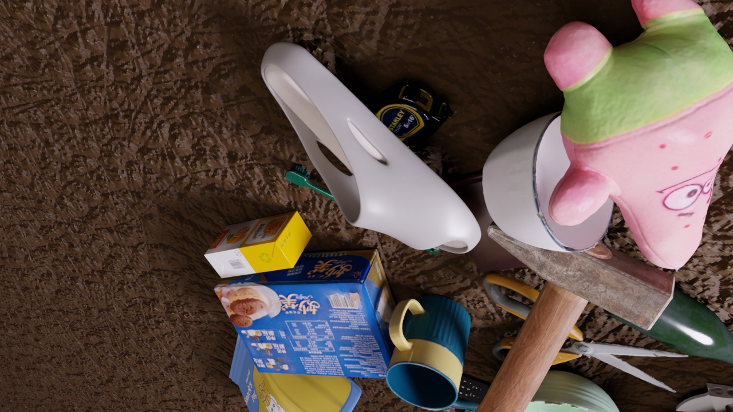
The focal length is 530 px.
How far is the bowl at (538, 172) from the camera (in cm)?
44.1
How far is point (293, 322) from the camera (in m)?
0.637
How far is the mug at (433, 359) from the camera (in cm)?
61.5
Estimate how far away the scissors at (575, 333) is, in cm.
56.6
